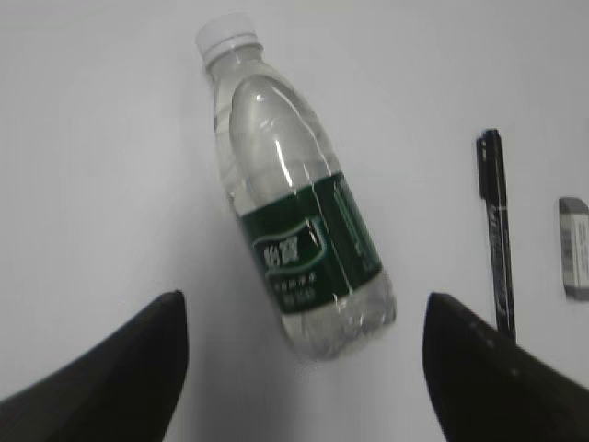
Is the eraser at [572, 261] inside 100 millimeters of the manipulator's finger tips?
No.

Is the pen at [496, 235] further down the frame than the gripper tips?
No.

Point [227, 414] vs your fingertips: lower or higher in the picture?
Lower.

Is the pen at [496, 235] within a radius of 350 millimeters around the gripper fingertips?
Yes.

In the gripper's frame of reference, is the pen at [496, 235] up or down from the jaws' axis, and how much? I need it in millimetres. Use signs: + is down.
44

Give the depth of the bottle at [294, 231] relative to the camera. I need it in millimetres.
212

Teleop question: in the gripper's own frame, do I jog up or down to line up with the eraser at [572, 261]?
down

